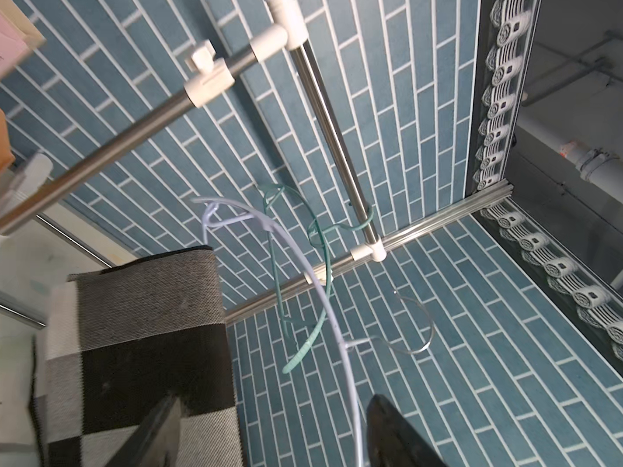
Tell me the distance from the viewpoint to the plaid cloth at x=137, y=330. Give it in cm.

30.6

How far should you strafe to line up with the plaid cloth? Give it in cm. Positive means left.

14.0

